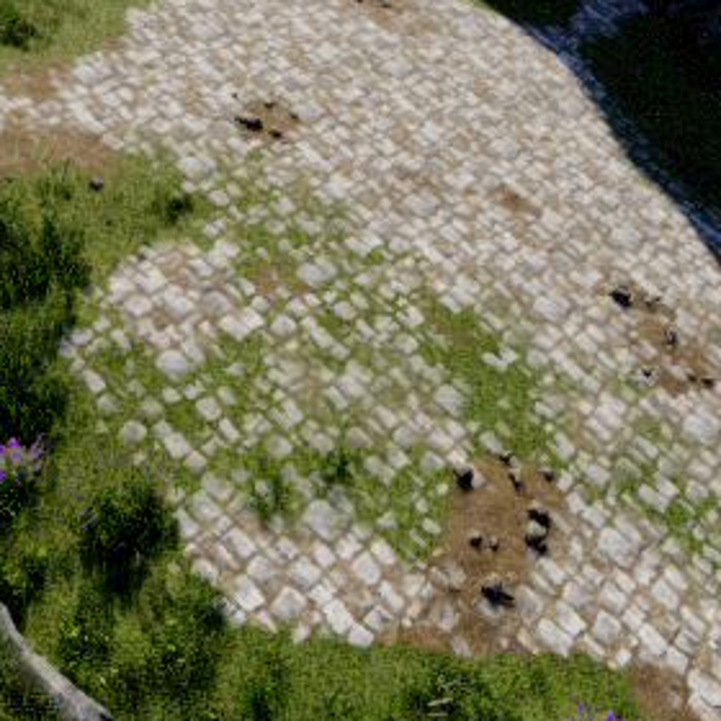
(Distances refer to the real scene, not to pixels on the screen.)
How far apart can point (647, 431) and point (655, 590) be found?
2473mm

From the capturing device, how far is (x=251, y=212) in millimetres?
12840

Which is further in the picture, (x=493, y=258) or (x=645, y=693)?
(x=493, y=258)

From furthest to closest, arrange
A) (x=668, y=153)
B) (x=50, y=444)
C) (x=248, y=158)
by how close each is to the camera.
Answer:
(x=668, y=153) → (x=248, y=158) → (x=50, y=444)

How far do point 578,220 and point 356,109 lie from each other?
4515 mm

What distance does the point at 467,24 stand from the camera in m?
18.3

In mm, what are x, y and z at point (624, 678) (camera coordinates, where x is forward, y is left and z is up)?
(10354, -2969, -3600)

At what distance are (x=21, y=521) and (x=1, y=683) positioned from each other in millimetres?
2390

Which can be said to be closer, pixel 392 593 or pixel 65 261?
pixel 392 593

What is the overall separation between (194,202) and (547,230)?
625 centimetres

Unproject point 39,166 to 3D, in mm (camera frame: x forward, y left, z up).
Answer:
(11966, 4949, 3015)

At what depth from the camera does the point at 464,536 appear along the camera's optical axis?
35.3 feet

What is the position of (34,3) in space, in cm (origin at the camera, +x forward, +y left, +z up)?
(1424, 610, 669)

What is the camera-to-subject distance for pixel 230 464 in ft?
33.6

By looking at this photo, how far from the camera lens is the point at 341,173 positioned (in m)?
14.0

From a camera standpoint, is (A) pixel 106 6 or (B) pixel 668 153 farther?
(B) pixel 668 153

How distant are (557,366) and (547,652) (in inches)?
171

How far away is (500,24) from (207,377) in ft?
41.0

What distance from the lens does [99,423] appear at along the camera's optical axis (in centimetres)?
1001

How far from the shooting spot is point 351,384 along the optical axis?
1154 centimetres

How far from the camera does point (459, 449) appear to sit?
11.5 meters

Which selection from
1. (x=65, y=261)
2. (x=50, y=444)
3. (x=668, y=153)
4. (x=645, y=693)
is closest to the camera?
(x=50, y=444)

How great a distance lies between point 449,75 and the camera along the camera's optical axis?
16.8m
